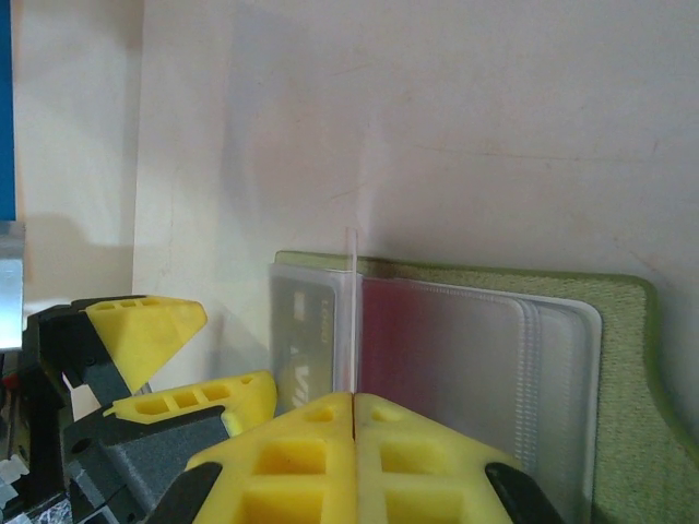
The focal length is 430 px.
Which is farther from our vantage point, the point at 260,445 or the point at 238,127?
the point at 238,127

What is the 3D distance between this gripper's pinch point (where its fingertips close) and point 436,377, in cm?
3.3

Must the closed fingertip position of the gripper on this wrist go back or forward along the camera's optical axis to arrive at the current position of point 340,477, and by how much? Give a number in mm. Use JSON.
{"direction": "back", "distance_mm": 33}

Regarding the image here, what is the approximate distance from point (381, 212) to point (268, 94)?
0.114m

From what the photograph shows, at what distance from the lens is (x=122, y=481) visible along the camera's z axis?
0.139 metres

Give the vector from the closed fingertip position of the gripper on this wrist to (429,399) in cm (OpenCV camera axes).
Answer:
(2.2, 0.5, 2.6)

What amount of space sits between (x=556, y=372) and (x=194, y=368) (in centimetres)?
29.3

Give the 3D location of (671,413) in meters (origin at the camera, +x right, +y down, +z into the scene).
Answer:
(0.058, 0.027, 0.076)

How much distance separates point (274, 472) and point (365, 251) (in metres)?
0.089

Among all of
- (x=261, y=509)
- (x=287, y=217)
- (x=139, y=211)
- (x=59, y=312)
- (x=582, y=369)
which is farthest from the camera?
(x=139, y=211)

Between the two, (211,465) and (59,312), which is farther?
(59,312)

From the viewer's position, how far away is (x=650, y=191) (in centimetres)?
7.9

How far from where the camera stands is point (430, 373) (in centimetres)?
12.0

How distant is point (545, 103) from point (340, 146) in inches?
3.27

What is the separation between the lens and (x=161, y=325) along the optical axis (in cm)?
25.3

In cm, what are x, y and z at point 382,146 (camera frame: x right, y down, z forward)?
(1.2, -3.8, 14.3)

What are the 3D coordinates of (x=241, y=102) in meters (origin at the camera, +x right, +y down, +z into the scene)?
(-0.061, -0.093, 0.248)

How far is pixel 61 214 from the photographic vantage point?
1.823 feet

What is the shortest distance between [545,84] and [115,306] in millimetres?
244

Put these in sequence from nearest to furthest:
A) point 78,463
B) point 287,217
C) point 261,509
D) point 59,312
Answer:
point 261,509
point 78,463
point 287,217
point 59,312

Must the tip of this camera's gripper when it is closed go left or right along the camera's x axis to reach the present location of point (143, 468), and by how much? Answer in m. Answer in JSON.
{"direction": "left", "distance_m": 0.067}

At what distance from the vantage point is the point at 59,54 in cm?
51.4

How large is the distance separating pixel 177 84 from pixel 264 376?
30.8 cm

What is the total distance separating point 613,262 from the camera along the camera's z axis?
0.277 feet

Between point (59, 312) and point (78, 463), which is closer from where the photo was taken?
point (78, 463)

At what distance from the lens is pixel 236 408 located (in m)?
0.156

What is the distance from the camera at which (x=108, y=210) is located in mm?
585
